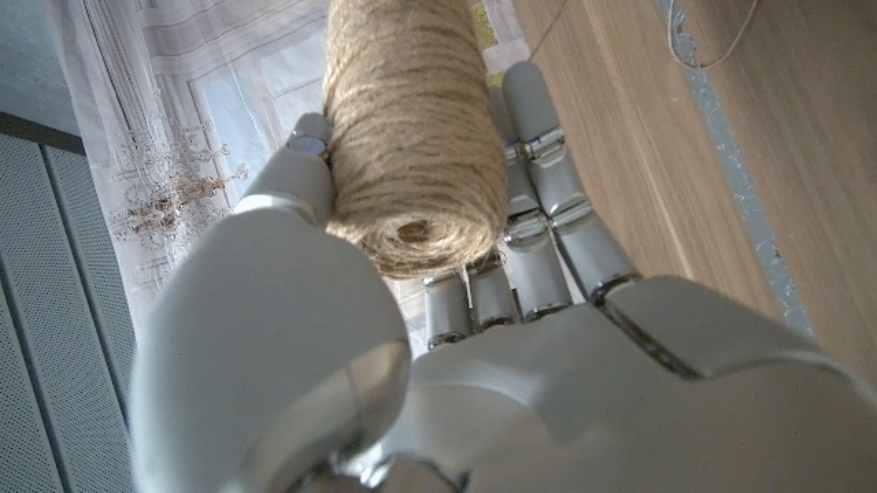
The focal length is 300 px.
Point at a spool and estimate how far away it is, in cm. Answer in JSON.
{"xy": [411, 123], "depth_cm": 8.7}
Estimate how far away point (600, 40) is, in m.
0.368
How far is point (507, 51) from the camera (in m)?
0.544
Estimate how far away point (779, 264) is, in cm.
25.8
